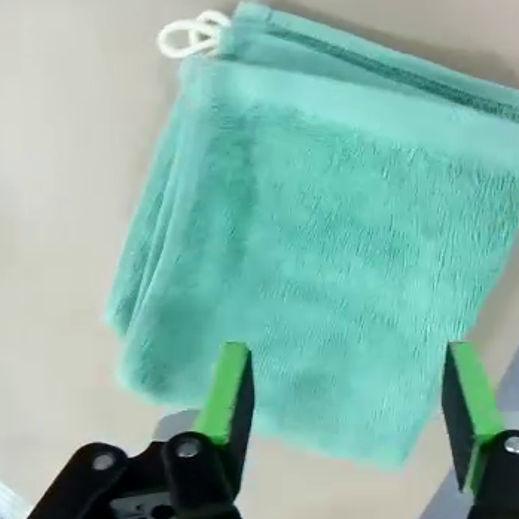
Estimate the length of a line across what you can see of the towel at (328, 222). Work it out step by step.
Physical size ≈ 20.3 cm
Opposite edges: (262, 431), (384, 46)
Apparent size = √((384 − 262)² + (431 − 46)²) = 404 px
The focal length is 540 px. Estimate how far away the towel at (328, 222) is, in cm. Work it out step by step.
Depth = focal length × physical size ÷ apparent size = 540 × 20.3 ÷ 404 = 27.1 cm
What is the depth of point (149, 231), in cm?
26.4
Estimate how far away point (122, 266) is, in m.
0.268
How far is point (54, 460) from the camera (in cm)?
43.8
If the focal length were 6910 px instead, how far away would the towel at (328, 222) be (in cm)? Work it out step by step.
Depth = focal length × physical size ÷ apparent size = 6910 × 20.3 ÷ 404 = 347.2 cm
